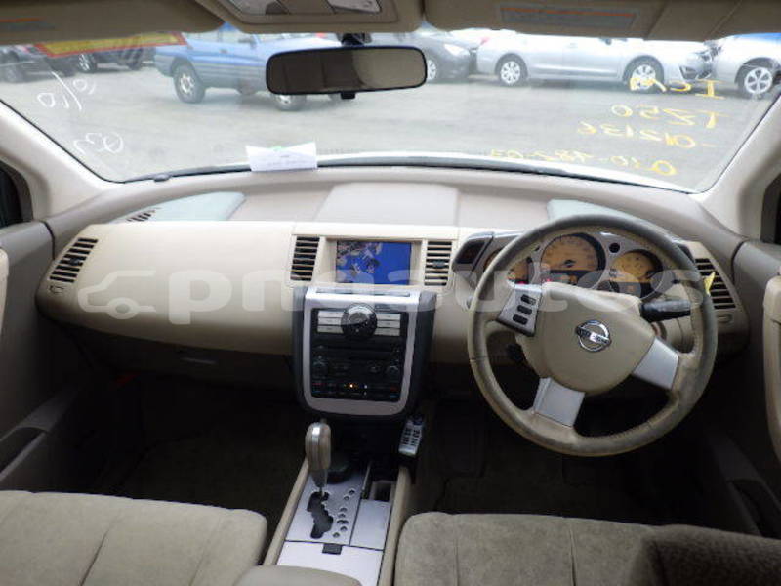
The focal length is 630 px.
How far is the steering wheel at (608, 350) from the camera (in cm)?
101.3
